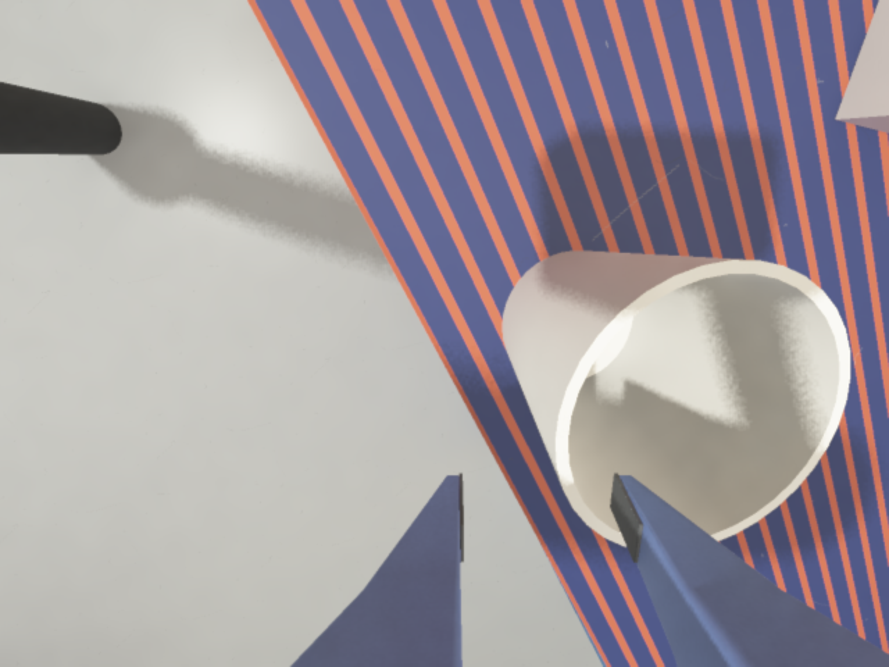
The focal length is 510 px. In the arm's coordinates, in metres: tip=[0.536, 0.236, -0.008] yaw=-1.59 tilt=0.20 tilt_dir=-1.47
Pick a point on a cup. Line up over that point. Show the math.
Cup: pixel (678, 380)
Where the gripper would land: (458, 355)
Offset right in the image ≈ 0.070 m
Offset up in the image ≈ -0.002 m
Image right, in the arm's axes = (cos(yaw), sin(yaw)) = (cos(-1.59), sin(-1.59)) = (-0.019, -1.000)
Image up, in the arm's axes = (-sin(yaw), cos(yaw)) = (1.000, -0.019)
Move = offset right · image right + offset up · image up = 0.070 · (-0.019, -1.000) + (-0.002) · (1.000, -0.019) = (-0.003, -0.070) m
Target = tip + move = (0.536, 0.236) + (-0.003, -0.070) = (0.533, 0.166) m
Length of the move = √((-0.003)² + (-0.070)²) = 0.070 m
Lined up before the move (within 0.02 m)? 0.070 ≥ 0.02, so no
